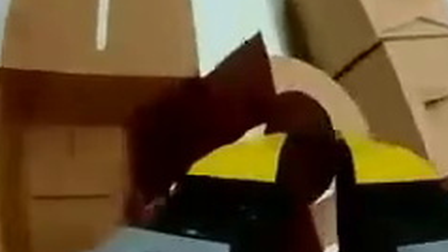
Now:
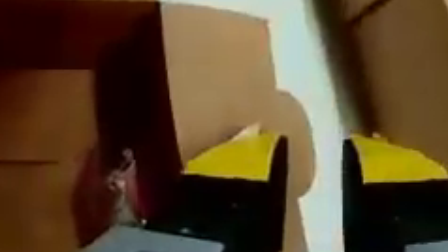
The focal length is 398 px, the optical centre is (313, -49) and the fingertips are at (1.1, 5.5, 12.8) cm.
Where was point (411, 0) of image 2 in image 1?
[369, 67]
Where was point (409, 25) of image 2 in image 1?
[369, 85]
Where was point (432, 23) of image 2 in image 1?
[385, 83]
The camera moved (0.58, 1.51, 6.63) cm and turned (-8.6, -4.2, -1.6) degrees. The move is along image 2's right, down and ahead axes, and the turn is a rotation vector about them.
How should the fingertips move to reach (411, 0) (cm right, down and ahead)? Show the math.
Match in image 1: (369, 67)
Lens distortion: small
Without the rotation = (369, 67) rotated by (8.6, 4.2, 1.6) degrees = (394, 7)
Shift in x = 394 - 411 = -17 px
Pixels from centre = 394 - 313 = 81 px
Depth = (focal length · move right - pixels from centre · move ahead) / shift = (398 · 0.58 - 81 · 6.63) / (-17) = (230.84 - 537.03) / (-17) = -306.19 / (-17) = 18.0 cm
Right of the camera = (x - centre x) · depth / focal length = (411 - 313) · 18.0 / 398 = 4.4 cm
Down from the camera = (y - centre y) · depth / focal length = (0 - (-49)) · 18.0 / 398 = 2.2 cm
Offset = (right, down, depth) - fingertips = (4.4, 2.2, 18.0) - (1.1, 5.5, 12.8) = (3.3, -3.3, 5.2) cm
Between the fingers? no
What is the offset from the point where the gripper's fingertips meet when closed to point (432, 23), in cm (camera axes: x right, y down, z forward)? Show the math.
Match in image 1: (385, 83)
Lens distortion: small
Without the rotation = (385, 83) rotated by (8.6, 4.2, 1.6) degrees = (409, 23)
Shift in x = 409 - 432 = -23 px
Pixels from centre = 409 - 313 = 96 px
Depth = (focal length · move right - pixels from centre · move ahead) / shift = (398 · 0.58 - 96 · 6.63) / (-23) = (230.84 - 636.48) / (-23) = -405.64 / (-23) = 17.6 cm
Right of the camera ≈ 5.5 cm
Down from the camera ≈ 3.3 cm
Offset = (right, down, depth) - fingertips = (5.5, 3.3, 17.6) - (1.1, 5.5, 12.8) = (4.4, -2.2, 4.8) cm
Between the fingers? no
